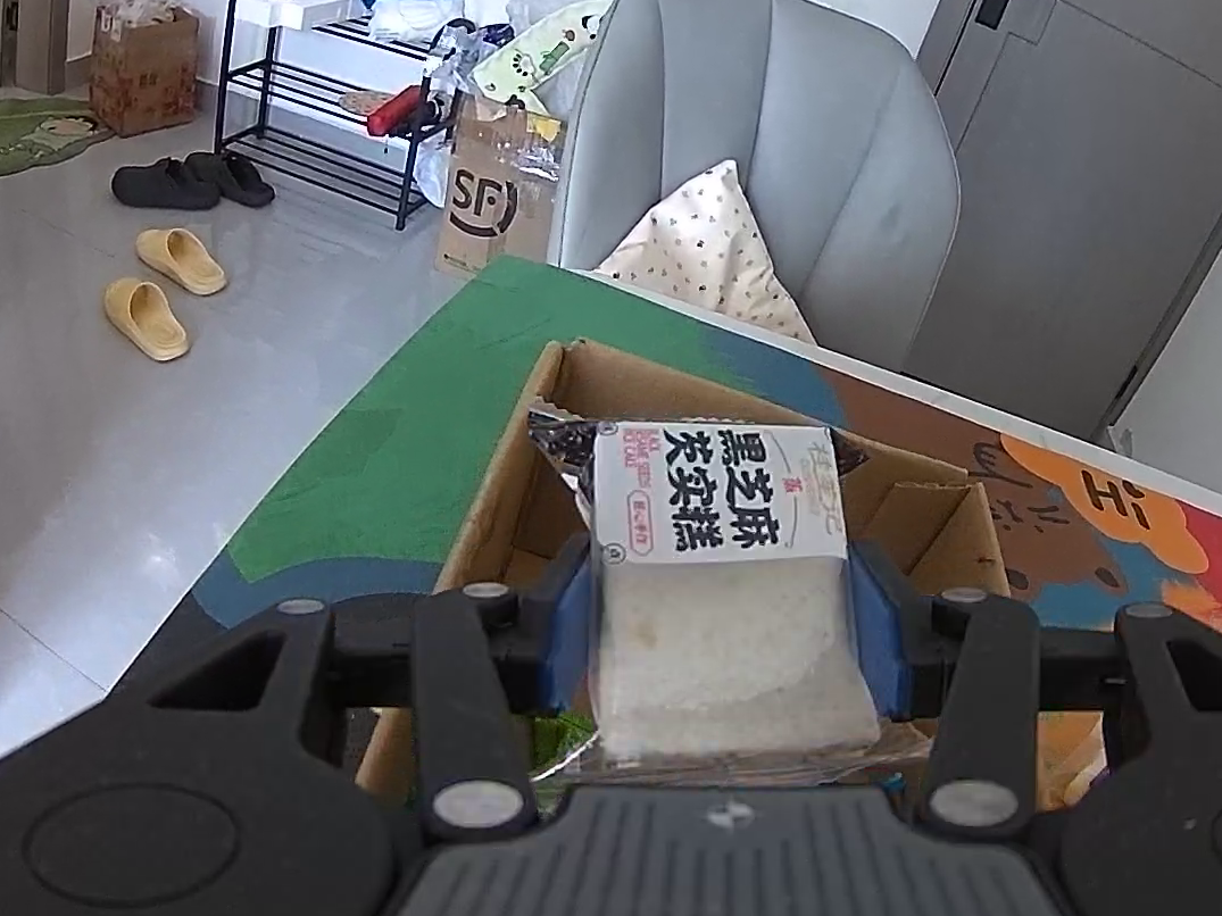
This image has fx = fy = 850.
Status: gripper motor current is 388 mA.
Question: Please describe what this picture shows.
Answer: The picture shows a black gripper holding a clear packet with a white label above an open cardboard box on a colourfully painted table, with a grey chair, slippers and a black rack in the background.

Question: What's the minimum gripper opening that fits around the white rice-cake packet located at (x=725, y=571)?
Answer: About 1.5 inches

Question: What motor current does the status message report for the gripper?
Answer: 388 mA

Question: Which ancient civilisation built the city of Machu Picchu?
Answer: Machu Picchu was built by the Inca civilisation in the fifteenth century.

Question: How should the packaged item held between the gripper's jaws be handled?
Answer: It should be held with gentle, even pressure so that the soft contents are not crushed and the wrapper is not torn.

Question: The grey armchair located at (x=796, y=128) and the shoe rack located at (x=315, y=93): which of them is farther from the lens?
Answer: The shoe rack

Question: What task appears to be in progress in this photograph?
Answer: The gripper appears to be moving a packaged food item into or out of an open cardboard box.

